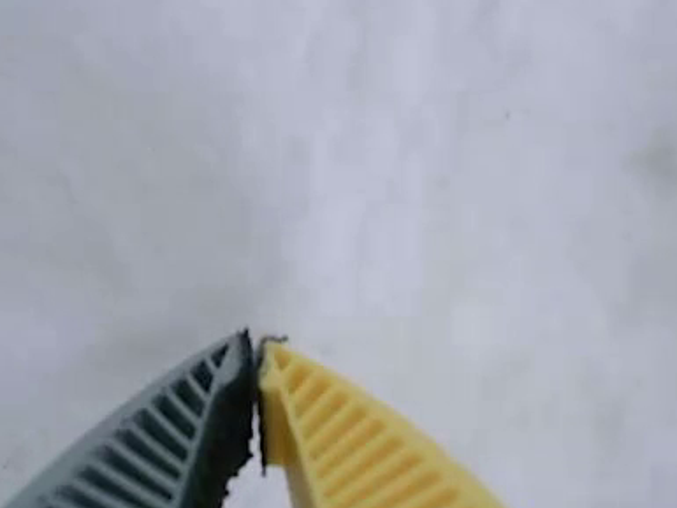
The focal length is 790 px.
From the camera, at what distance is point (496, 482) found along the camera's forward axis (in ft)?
0.461

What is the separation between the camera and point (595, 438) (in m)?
0.139

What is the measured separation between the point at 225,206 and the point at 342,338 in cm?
3.0

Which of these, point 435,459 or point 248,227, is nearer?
point 435,459

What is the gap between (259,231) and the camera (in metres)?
0.135

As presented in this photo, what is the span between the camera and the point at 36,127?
0.133 m

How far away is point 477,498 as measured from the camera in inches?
3.82

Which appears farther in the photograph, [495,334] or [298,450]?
[495,334]

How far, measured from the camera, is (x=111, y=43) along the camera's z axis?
0.130 m

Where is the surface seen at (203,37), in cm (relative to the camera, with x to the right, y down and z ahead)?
(-2.2, -3.6, 13.0)

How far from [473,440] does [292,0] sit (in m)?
0.080

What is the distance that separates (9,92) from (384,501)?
91mm

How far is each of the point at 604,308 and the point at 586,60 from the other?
4.1 cm

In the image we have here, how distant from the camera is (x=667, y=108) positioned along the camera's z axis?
12.9 centimetres

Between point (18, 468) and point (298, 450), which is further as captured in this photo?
point (18, 468)

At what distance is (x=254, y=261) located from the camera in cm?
13.6

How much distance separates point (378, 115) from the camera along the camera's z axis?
0.131 metres

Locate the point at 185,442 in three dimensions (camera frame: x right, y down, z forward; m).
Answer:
(-0.020, 0.025, 0.104)

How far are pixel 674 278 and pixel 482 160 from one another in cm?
3.7

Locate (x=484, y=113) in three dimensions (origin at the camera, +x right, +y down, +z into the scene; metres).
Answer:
(0.024, -0.023, 0.130)

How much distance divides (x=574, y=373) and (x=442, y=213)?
35 mm
